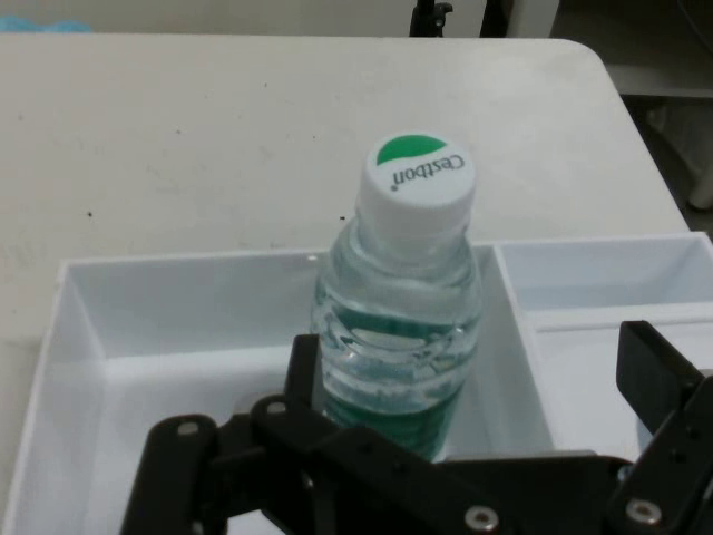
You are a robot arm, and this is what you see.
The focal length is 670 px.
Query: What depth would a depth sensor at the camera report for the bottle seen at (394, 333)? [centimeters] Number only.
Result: 20.9
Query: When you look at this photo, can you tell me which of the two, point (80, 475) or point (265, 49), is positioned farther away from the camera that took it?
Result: point (265, 49)
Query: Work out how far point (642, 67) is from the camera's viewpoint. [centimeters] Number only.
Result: 115.9
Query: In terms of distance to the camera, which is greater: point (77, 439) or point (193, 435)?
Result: point (77, 439)
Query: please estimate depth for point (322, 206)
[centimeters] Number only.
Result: 40.6
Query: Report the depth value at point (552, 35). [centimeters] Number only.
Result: 118.3
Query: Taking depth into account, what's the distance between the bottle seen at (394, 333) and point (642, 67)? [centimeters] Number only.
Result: 112.2
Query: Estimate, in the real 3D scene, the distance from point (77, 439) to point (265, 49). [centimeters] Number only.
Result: 34.2
